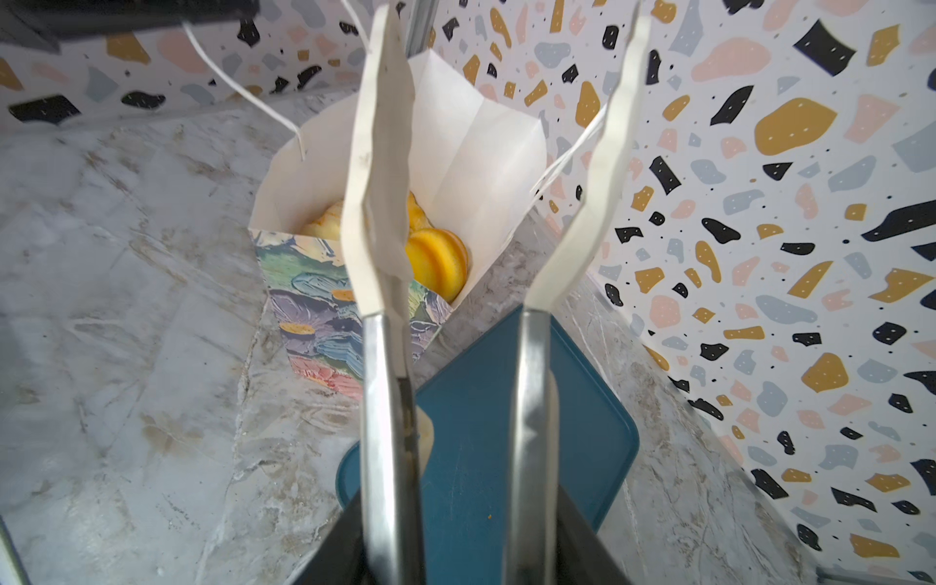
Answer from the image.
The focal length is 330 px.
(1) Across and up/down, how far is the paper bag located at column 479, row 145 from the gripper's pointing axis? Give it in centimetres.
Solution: 1.4 right, 6.5 up
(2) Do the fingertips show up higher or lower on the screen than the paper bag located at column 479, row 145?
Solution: lower
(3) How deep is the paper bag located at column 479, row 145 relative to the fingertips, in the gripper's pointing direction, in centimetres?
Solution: 26.6
